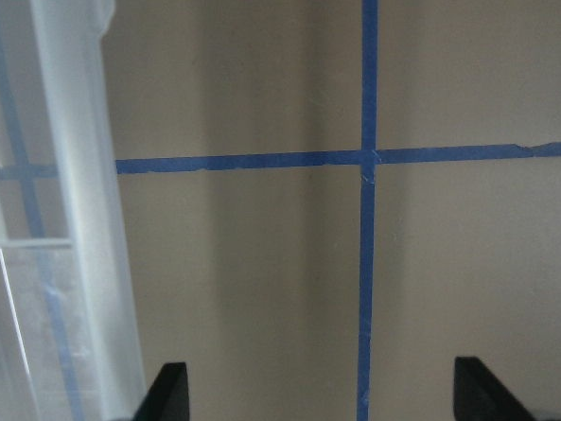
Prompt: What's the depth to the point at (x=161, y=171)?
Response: 30.5 centimeters

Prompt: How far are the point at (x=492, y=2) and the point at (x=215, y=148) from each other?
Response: 20.1 centimeters

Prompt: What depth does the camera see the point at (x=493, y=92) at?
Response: 29.2 centimeters

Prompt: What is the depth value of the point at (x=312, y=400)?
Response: 36.5 centimeters

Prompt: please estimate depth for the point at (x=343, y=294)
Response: 33.6 centimeters

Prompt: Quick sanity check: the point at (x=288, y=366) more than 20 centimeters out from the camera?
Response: yes

